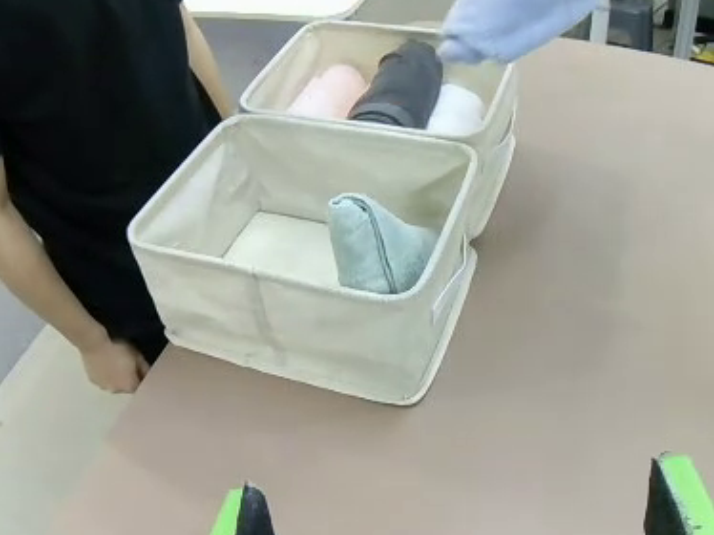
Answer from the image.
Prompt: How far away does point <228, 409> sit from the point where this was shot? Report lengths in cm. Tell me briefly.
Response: 61.6 cm from the camera.

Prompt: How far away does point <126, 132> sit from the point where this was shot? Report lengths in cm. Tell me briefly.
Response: 69.3 cm from the camera.

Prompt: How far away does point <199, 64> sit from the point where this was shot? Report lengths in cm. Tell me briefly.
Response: 86.1 cm from the camera.

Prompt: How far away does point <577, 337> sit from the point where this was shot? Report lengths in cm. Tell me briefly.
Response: 70.8 cm from the camera.

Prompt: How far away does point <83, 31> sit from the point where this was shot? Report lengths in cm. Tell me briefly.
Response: 59.9 cm from the camera.

